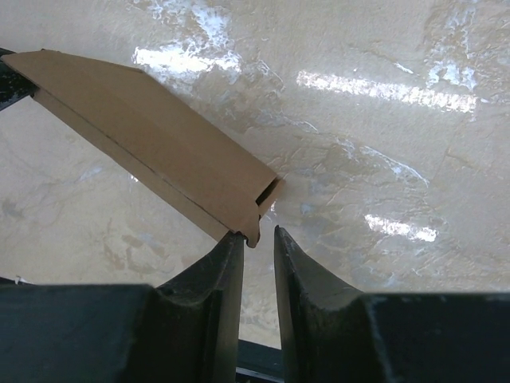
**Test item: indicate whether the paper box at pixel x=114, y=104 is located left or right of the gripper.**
left

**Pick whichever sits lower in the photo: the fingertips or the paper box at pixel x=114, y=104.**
the fingertips

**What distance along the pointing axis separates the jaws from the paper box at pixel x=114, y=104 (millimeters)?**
around 46 millimeters

